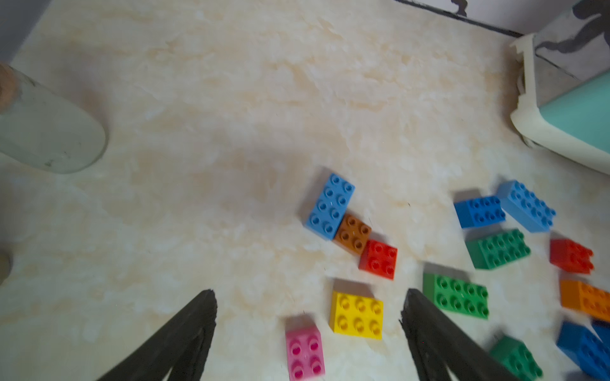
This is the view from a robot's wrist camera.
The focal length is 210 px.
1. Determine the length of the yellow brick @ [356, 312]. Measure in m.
about 0.050 meters
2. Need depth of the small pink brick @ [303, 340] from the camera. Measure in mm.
about 186 millimeters
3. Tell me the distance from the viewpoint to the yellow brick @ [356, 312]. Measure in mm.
about 201 millimeters
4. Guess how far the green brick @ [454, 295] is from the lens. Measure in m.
about 0.225 meters
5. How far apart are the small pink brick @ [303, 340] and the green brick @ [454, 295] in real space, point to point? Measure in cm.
about 16.4 centimeters
